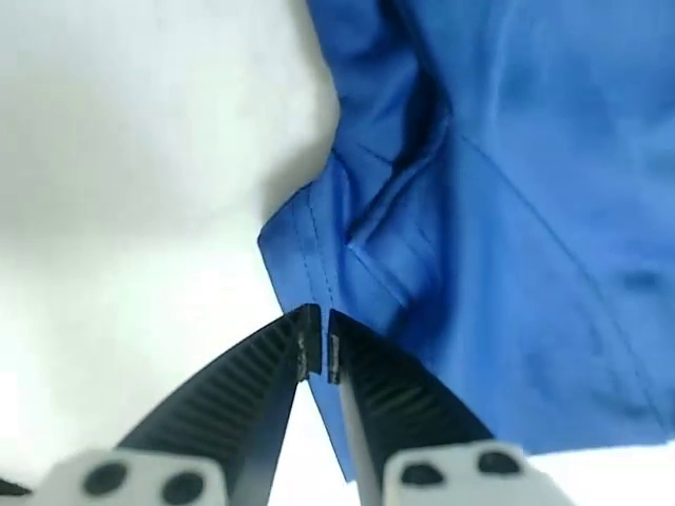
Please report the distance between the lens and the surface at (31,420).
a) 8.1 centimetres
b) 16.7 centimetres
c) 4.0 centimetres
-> b
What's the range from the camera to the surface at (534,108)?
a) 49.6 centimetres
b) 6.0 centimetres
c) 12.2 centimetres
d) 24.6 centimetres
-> c
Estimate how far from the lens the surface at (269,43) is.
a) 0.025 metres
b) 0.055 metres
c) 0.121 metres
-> c
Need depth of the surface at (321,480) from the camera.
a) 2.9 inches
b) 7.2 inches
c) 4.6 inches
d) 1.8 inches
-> b
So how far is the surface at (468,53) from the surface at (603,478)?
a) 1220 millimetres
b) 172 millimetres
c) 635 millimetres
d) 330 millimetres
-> b
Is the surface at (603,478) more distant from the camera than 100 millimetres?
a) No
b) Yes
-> b
